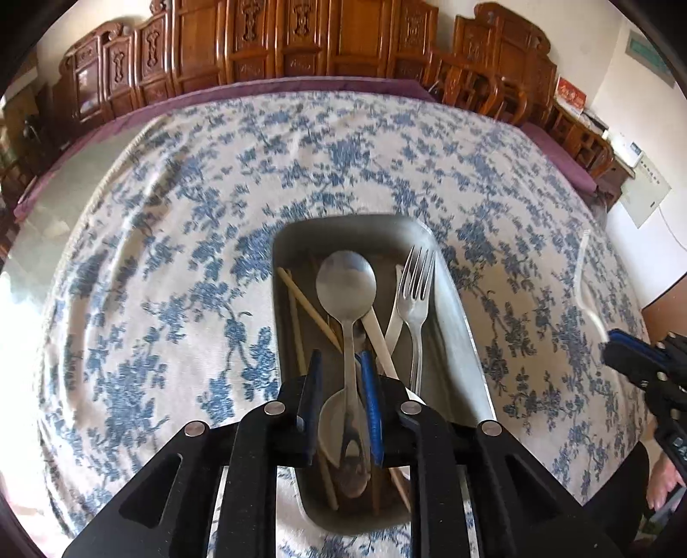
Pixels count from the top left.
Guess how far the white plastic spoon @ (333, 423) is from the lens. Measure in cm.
approx. 14.7 centimeters

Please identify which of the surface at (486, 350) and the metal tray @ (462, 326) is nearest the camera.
the metal tray @ (462, 326)

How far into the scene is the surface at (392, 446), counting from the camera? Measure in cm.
approx. 6.7 centimeters

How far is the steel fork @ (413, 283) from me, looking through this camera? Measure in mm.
approx. 196 millimeters

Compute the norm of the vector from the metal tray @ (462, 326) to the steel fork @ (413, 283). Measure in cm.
approx. 5.1 centimeters

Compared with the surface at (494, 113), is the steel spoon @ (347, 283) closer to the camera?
yes

